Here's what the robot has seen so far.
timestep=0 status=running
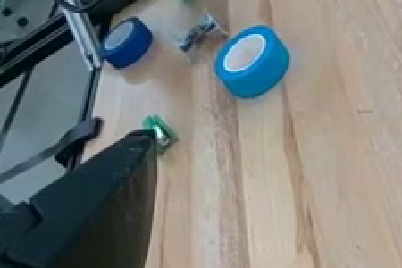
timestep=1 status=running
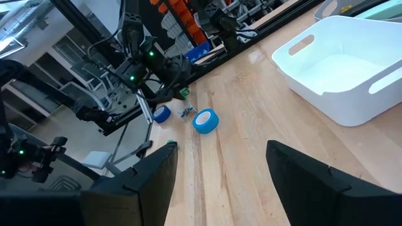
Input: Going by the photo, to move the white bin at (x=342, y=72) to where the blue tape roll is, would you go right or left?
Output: Left.
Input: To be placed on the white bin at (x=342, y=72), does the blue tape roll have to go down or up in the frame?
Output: Up.
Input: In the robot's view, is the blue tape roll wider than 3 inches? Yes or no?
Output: No.
